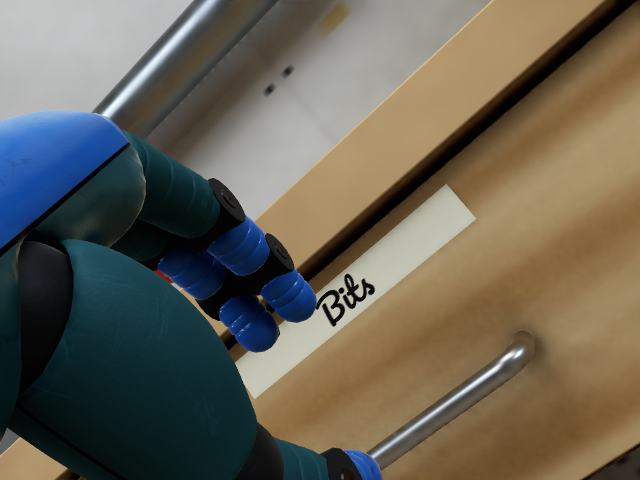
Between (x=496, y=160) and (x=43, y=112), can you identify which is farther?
(x=496, y=160)

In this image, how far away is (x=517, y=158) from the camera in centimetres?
27.7

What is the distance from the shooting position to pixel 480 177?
0.282 meters

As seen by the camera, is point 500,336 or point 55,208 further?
point 500,336

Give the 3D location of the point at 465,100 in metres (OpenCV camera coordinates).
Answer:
(0.066, -0.063, 0.271)

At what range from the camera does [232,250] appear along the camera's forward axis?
174 millimetres

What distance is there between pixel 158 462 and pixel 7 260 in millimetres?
36

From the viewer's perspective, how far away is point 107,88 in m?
1.214

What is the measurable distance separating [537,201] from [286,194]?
119 millimetres

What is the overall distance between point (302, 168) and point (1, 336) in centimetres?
101.2

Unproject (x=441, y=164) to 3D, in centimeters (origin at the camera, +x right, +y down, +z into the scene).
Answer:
(6.3, -3.9, 31.1)

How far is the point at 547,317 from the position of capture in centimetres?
27.3

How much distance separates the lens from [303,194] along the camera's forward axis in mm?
298

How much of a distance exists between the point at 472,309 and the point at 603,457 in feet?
0.278

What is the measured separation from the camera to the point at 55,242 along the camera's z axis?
0.090 metres

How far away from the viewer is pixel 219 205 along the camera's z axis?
165 mm

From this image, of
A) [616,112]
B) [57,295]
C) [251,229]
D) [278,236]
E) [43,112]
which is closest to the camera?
[57,295]

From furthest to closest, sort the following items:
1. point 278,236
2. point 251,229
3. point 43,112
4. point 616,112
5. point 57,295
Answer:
point 278,236, point 616,112, point 251,229, point 43,112, point 57,295

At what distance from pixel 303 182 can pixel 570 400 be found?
0.524 ft

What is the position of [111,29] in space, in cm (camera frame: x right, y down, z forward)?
(-42.0, -42.4, 121.0)

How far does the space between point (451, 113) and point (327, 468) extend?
7.46 inches

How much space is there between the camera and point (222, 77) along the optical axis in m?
1.125
